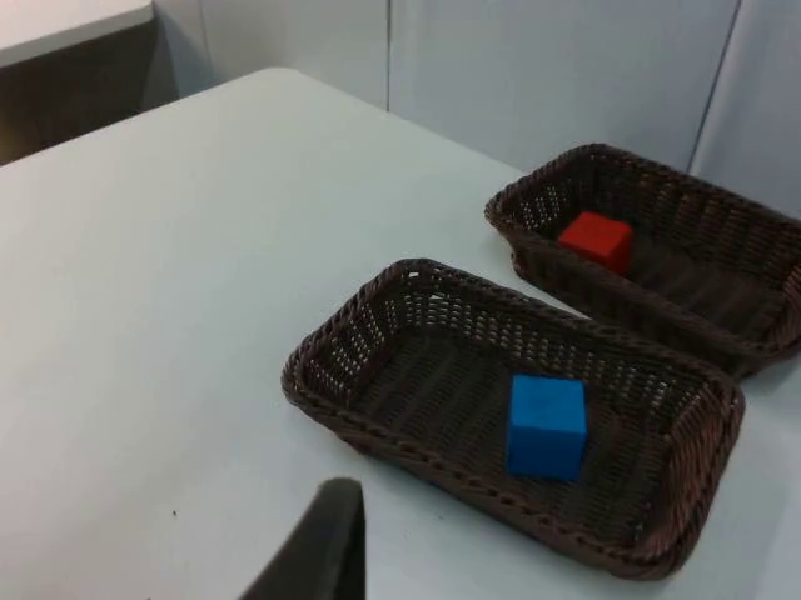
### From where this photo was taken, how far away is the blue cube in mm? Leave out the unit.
508

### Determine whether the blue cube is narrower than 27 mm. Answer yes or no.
No.

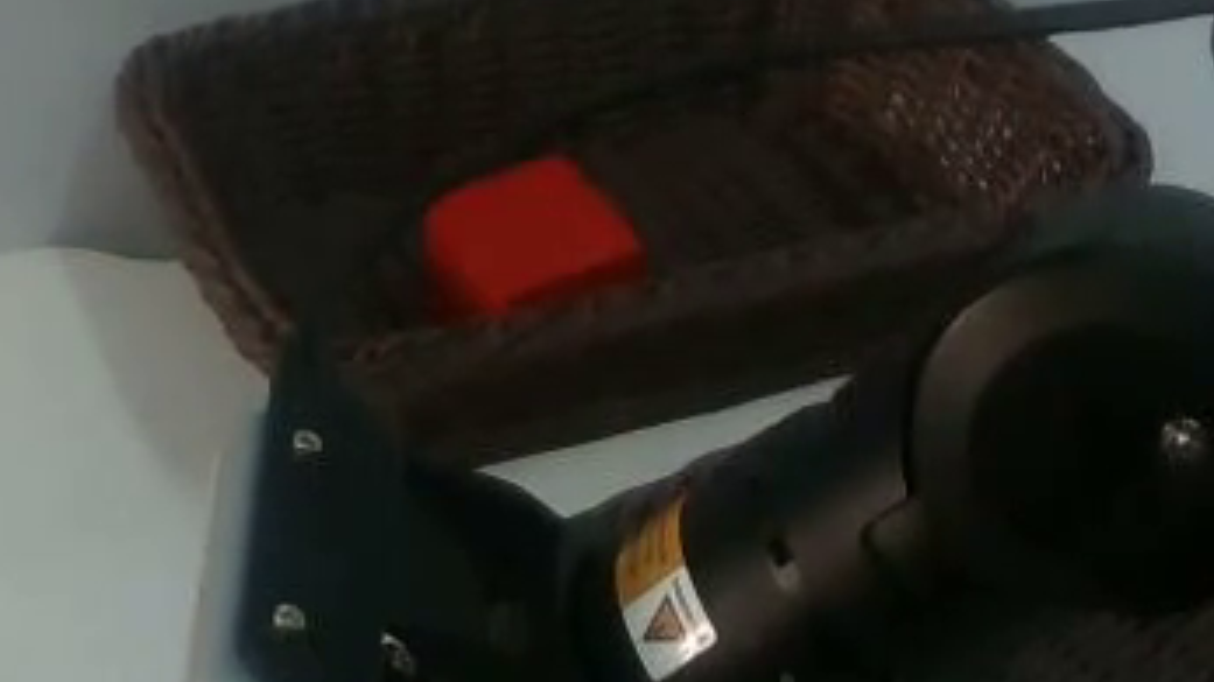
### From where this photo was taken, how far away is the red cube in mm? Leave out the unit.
632

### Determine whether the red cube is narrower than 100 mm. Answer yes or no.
Yes.

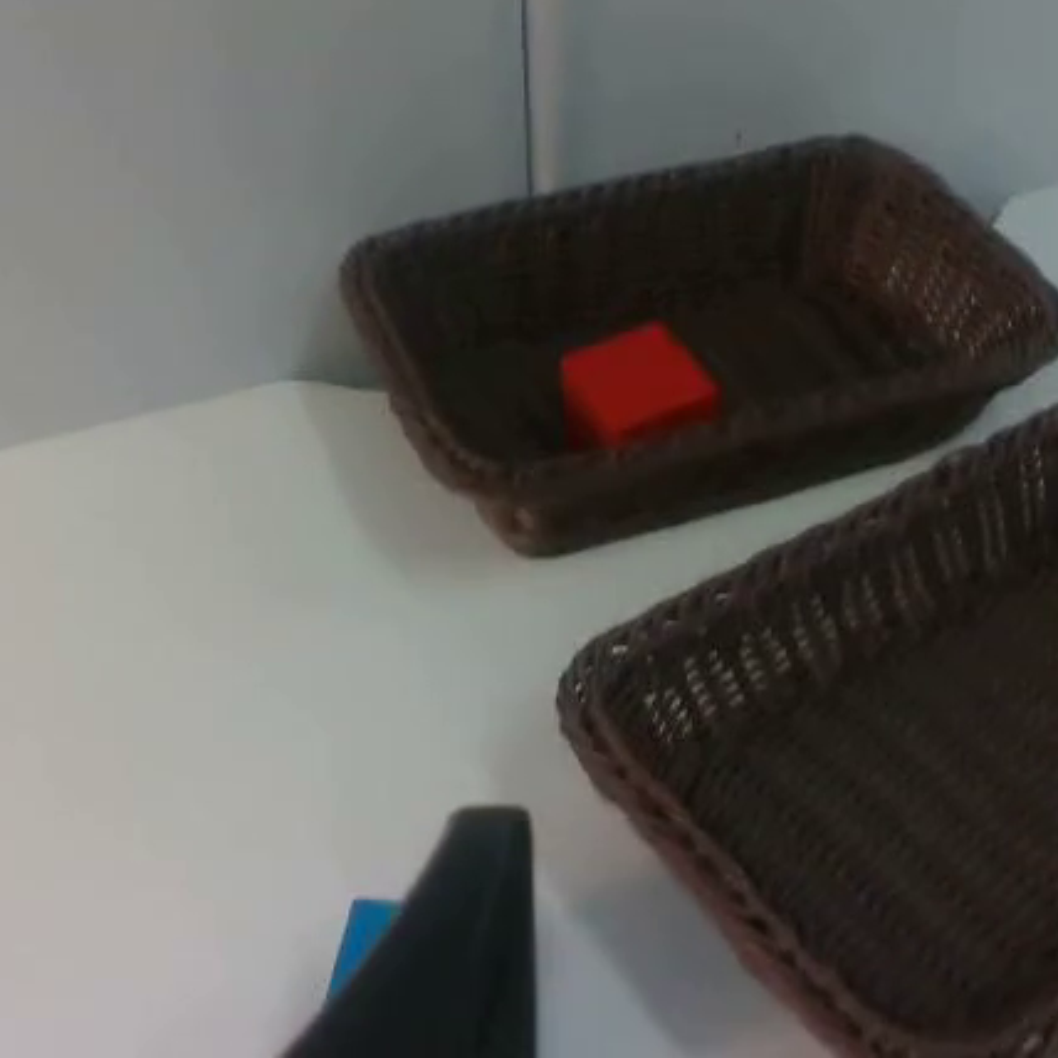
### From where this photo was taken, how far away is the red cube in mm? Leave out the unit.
624

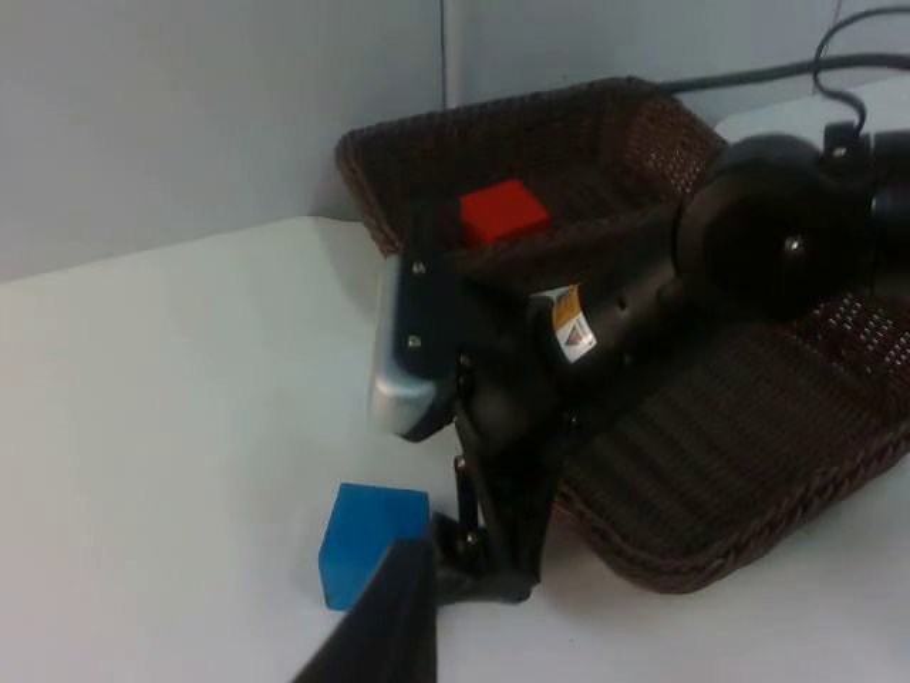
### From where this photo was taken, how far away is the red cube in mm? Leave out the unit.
630

